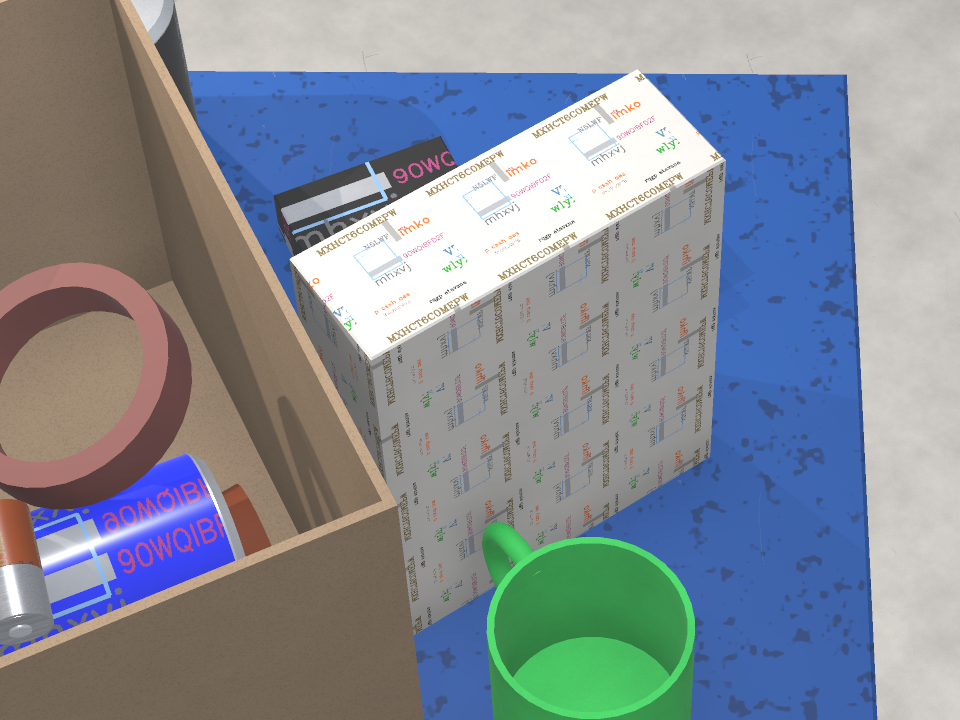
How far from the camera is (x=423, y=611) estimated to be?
45.67 inches

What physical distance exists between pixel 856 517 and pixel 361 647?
28.2cm

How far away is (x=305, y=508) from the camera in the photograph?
3.765 ft

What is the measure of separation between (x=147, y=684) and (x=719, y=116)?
1.637 ft

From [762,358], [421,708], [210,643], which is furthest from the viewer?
[762,358]

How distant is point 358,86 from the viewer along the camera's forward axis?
135.6 centimetres

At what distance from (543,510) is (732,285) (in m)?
0.179

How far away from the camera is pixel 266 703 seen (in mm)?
1018

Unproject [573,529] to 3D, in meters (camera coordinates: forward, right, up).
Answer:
(1.189, 0.042, -0.075)

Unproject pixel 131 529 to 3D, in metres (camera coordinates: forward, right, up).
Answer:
(1.050, -0.137, -0.067)

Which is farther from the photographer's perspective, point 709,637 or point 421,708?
point 709,637

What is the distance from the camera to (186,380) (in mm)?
1061

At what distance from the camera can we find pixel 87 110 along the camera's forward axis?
1170 millimetres

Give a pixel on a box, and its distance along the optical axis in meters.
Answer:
[529,332], 1.049 meters

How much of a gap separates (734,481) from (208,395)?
0.248 metres

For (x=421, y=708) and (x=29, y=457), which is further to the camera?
(x=29, y=457)

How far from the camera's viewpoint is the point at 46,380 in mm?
1255

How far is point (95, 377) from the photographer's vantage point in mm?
1255

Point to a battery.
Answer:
(21, 577)
